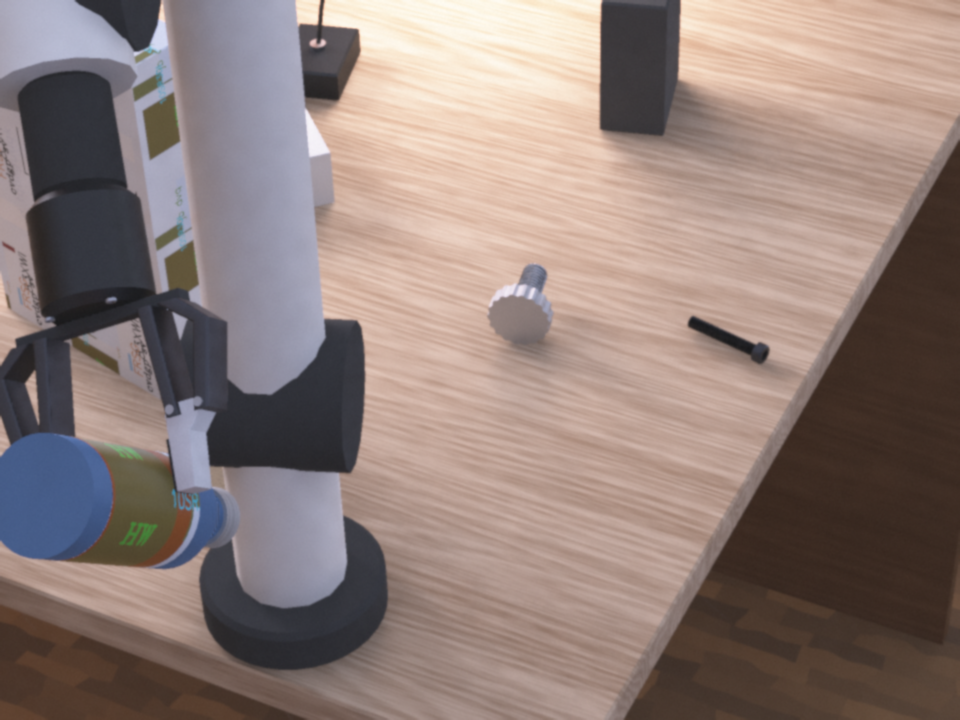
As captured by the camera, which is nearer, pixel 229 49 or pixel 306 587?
pixel 229 49

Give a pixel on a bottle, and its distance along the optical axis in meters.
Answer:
(105,505), 0.996 meters

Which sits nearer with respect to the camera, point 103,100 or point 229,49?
point 103,100

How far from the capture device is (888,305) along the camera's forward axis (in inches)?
93.17

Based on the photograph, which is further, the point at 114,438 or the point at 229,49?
the point at 114,438

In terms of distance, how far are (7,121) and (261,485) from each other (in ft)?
1.261

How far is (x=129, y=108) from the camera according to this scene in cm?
151.3

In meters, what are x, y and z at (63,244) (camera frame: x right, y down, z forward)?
(-0.193, -0.054, 1.068)

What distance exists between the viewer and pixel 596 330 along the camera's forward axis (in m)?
1.740

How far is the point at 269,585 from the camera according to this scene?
1.471 metres

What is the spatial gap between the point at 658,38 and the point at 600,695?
0.627 m

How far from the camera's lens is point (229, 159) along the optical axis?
1257 millimetres

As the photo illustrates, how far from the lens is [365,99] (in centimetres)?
198.5

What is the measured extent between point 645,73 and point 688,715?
923 mm

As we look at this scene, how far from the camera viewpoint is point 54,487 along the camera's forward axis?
39.20 inches

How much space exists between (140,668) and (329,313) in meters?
0.993

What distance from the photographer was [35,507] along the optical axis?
3.274 feet

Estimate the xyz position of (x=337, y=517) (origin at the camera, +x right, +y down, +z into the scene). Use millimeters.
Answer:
(-91, 100, 1462)
